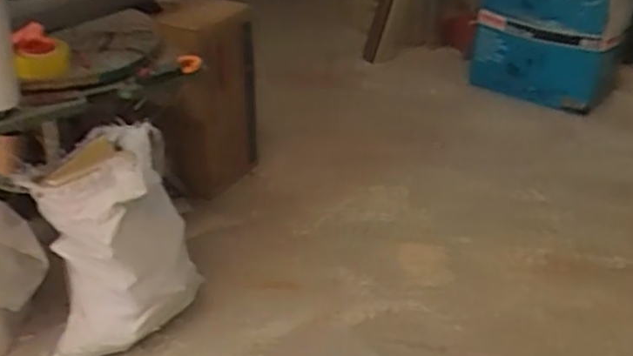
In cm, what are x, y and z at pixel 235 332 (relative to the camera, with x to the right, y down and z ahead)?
(-22.4, 42.7, 186.5)

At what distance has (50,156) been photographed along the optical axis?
6.208ft

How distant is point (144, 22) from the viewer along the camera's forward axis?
2069 millimetres

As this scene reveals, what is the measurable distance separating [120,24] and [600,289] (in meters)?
1.579

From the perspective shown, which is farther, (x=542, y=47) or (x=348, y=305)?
(x=542, y=47)

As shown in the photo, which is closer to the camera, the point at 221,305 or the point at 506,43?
the point at 221,305

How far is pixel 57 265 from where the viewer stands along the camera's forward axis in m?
2.023

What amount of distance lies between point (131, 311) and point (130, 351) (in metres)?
0.168

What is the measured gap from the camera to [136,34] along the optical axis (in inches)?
76.41

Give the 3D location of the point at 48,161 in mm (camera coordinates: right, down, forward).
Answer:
(-751, -47, 1883)

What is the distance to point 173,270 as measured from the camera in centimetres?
174.1

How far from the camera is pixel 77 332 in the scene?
5.754 ft

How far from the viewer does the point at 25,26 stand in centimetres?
171.6

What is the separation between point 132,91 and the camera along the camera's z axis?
1.786 m

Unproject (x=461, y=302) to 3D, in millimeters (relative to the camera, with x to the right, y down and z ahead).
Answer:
(421, 360, 1935)

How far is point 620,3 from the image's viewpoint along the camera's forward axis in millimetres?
2276

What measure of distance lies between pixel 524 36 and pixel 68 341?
207.1cm

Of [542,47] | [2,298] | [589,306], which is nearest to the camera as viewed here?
[2,298]

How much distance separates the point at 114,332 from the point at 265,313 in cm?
41.4

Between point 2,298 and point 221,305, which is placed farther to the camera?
point 221,305

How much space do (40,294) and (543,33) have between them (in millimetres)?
2061

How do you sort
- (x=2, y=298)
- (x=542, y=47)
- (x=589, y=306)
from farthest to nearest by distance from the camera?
1. (x=542, y=47)
2. (x=589, y=306)
3. (x=2, y=298)

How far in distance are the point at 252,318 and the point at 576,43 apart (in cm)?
162.4
